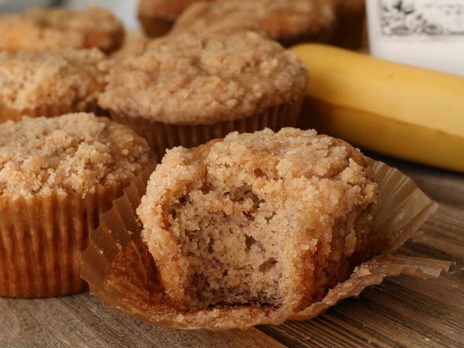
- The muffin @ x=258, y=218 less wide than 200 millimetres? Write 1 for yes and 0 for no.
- 1
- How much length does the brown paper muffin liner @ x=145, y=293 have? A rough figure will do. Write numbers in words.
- one hundred eight millimetres
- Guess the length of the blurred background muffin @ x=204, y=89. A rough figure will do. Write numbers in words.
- seventy-eight millimetres
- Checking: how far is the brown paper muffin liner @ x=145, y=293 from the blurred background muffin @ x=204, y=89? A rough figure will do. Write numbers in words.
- eighty-three millimetres
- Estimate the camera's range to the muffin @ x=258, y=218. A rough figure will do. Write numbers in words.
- two hundred twenty-five millimetres
